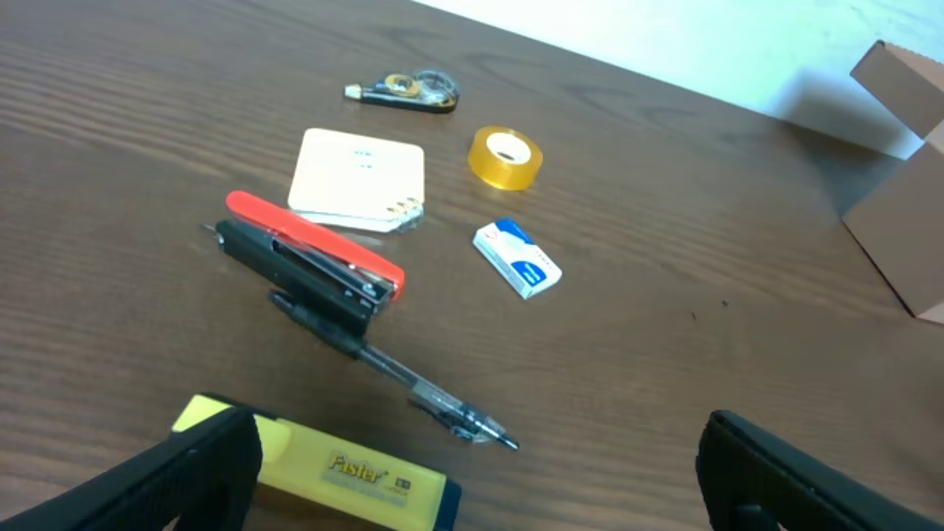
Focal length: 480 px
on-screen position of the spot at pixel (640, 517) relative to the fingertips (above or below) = below
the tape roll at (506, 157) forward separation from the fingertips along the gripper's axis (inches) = 11.4
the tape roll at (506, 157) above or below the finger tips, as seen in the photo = above
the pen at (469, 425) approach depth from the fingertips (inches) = 3.9
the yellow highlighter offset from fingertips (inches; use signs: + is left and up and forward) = +2.2, -3.4, +2.5
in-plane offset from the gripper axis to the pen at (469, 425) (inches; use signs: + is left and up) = +0.1, -3.8
